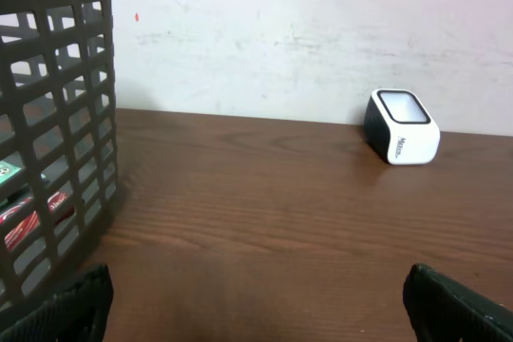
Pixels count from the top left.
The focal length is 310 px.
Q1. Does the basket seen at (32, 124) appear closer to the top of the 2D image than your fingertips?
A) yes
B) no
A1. A) yes

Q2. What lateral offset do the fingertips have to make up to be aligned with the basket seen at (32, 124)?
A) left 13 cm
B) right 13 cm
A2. A) left 13 cm

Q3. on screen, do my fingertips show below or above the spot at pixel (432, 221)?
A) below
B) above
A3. A) below

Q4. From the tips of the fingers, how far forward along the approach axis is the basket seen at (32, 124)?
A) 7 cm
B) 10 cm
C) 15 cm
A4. B) 10 cm

